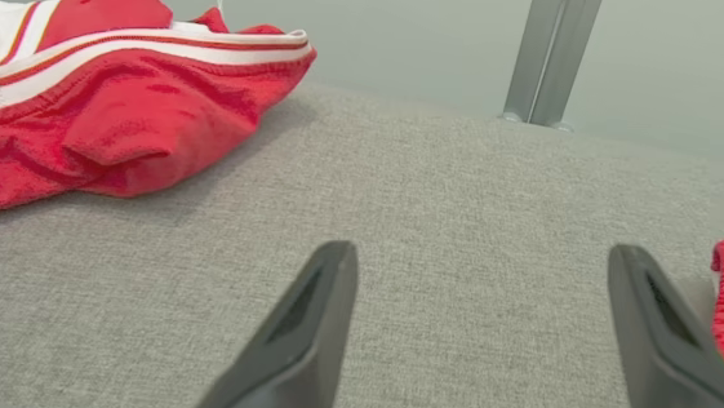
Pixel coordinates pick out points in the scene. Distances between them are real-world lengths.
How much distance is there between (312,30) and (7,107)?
48.9 centimetres

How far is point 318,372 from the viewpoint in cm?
8.4

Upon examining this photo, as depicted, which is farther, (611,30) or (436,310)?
(611,30)

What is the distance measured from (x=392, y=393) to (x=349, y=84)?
576 millimetres

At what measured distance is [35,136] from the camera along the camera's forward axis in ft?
0.907

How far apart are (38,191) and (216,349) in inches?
4.32

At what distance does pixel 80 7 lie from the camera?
0.347 meters

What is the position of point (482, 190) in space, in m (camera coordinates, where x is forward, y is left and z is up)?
(0.330, -0.064, 0.007)

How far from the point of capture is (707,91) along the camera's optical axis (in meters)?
0.693

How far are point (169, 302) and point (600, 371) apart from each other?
0.165 meters

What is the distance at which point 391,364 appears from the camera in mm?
226

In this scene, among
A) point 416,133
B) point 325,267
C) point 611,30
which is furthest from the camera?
point 611,30

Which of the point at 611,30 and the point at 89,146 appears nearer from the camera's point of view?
the point at 89,146

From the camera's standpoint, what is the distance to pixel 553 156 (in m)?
0.384

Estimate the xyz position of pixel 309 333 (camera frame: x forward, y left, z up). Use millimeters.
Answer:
(85, 7, -17)

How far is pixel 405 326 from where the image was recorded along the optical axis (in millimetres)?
242

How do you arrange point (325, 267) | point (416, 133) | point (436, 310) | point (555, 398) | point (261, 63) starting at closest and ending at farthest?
point (325, 267)
point (555, 398)
point (436, 310)
point (261, 63)
point (416, 133)

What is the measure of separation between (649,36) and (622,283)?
0.674m

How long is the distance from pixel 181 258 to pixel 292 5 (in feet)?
1.687

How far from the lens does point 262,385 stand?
77 millimetres

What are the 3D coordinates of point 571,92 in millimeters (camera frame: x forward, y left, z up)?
(722, -246, 133)

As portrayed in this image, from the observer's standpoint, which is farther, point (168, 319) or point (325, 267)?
point (168, 319)

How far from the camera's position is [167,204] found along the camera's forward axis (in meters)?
0.292
